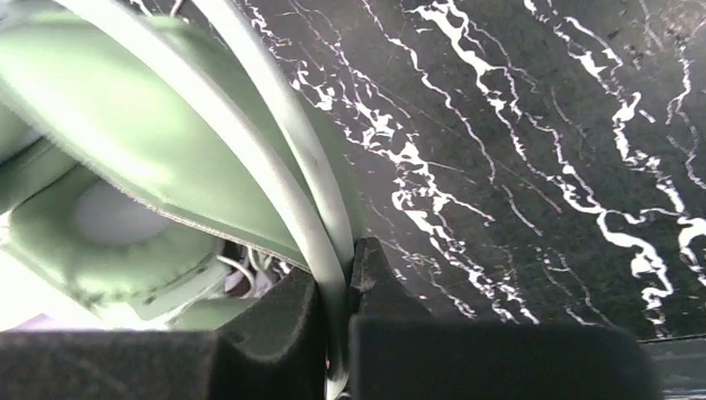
Which is nearer in depth, the surface at x=580, y=139 or the surface at x=278, y=8?
That would be the surface at x=580, y=139.

Which is nearer in depth, the surface at x=249, y=51 or the surface at x=637, y=119?
That would be the surface at x=249, y=51.

Which is nearer in depth, the surface at x=278, y=285 or the surface at x=405, y=182?
That would be the surface at x=278, y=285.

